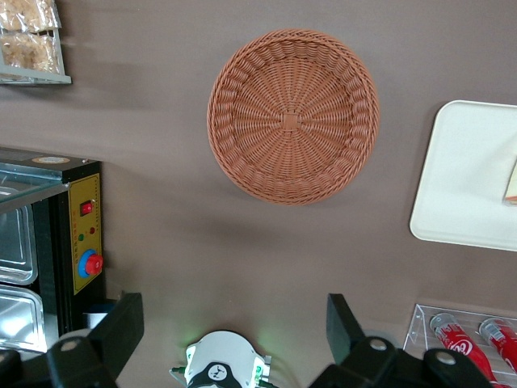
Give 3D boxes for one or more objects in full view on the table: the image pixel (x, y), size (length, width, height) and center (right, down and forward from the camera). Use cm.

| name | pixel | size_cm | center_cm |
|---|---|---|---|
| round wicker basket | [293, 114] | [28.3, 28.3, 5.9] | [5.8, -12.9, 56.3] |

